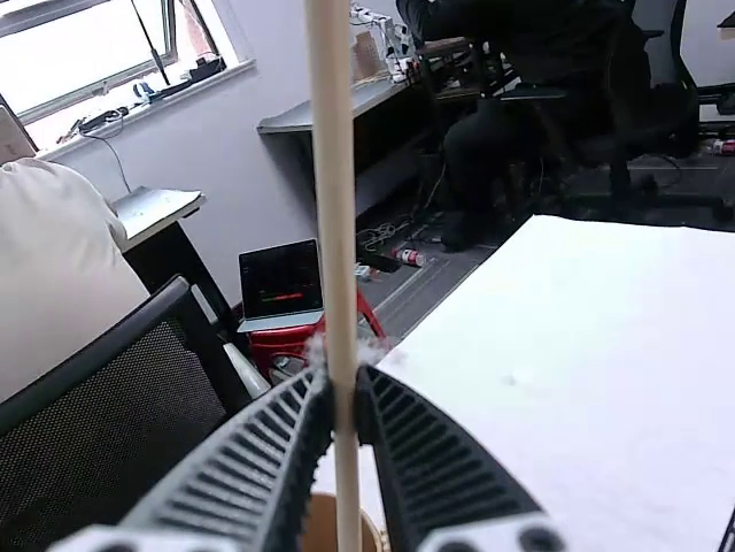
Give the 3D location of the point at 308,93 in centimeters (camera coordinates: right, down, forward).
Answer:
(-28.1, -84.9, 241.2)

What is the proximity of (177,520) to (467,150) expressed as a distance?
77.67 inches

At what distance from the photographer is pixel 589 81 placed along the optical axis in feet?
5.01

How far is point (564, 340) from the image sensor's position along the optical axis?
53.4 centimetres

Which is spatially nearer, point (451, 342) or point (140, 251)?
point (451, 342)

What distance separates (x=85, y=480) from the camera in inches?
22.56

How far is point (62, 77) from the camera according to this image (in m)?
1.93

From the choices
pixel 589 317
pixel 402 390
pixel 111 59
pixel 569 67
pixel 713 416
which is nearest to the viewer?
pixel 402 390

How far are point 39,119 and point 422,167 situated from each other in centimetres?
159.4

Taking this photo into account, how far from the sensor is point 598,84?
1.50 metres

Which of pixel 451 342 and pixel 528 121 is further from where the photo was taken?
pixel 528 121

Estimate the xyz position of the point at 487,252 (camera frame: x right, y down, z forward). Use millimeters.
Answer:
(499, -102, 2180)

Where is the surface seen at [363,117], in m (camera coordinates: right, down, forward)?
(-0.025, -0.745, 2.435)

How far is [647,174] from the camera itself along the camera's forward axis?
2.16 metres

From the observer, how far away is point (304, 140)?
7.511ft

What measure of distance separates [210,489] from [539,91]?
5.658ft

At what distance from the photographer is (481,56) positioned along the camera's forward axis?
6.161 feet

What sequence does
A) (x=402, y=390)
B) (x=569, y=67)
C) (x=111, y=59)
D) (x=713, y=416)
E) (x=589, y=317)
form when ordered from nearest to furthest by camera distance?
(x=402, y=390) < (x=713, y=416) < (x=589, y=317) < (x=569, y=67) < (x=111, y=59)

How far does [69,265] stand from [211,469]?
0.72 m

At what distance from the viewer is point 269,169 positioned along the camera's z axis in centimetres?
233.0

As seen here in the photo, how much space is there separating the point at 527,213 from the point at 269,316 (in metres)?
1.34

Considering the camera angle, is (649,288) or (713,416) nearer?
(713,416)

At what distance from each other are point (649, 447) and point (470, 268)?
5.745 feet
